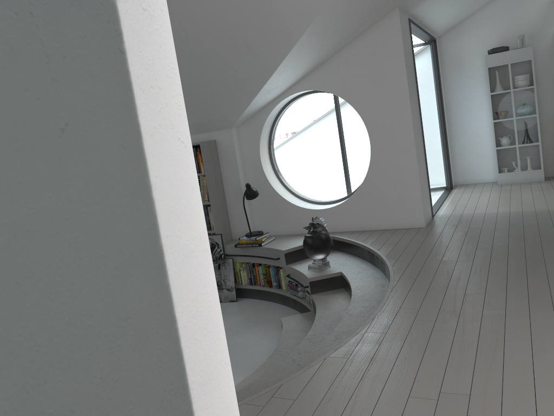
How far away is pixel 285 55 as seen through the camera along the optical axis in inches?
187

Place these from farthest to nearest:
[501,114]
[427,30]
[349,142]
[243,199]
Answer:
1. [349,142]
2. [501,114]
3. [427,30]
4. [243,199]

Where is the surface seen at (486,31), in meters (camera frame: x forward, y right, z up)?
(7.52, 3.29, 2.54)

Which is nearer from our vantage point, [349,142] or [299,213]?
[299,213]

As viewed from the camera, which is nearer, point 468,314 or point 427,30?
point 468,314

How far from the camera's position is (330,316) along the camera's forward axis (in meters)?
4.23

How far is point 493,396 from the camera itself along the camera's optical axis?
213cm

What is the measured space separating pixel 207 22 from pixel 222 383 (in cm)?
392

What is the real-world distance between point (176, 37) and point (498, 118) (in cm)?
2659

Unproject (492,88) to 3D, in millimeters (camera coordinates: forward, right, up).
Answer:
(27334, 12257, 5979)

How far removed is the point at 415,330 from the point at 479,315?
0.43 meters

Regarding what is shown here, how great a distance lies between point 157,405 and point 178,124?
0.58m

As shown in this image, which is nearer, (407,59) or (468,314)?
(468,314)

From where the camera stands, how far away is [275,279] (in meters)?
5.78

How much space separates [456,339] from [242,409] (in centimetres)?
125

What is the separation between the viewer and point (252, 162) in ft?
20.7

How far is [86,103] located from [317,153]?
25638 millimetres

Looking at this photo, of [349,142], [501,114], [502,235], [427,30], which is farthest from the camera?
[349,142]

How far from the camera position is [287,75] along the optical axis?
536cm

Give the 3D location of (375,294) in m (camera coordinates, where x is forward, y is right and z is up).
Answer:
(4.10, 0.84, -0.86)

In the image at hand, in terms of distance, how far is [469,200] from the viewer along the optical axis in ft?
21.8

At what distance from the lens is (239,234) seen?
21.1 feet

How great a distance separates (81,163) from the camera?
817 millimetres
